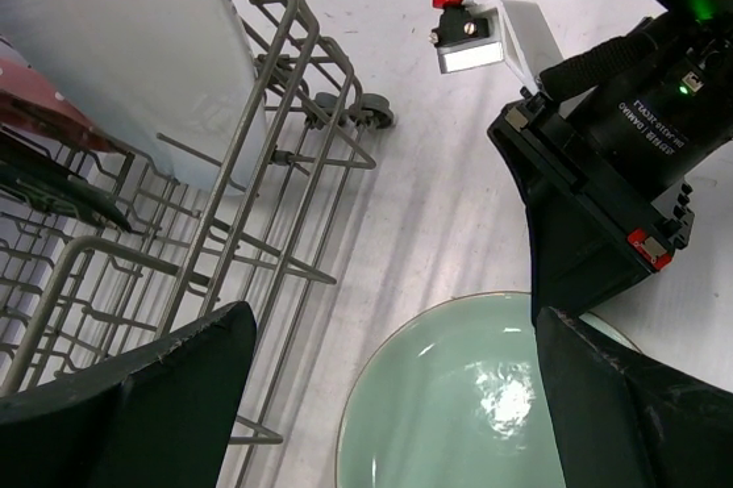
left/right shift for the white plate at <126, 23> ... 166 mm to the left
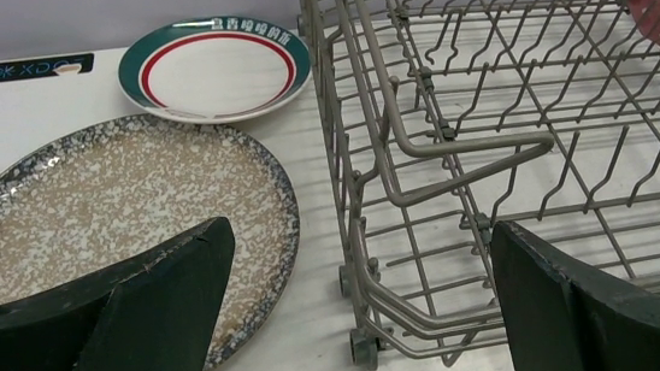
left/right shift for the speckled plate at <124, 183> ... 226 mm to the left
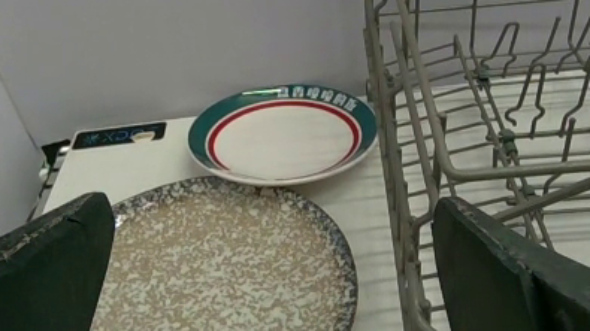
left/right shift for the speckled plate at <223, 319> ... 48 mm to the left
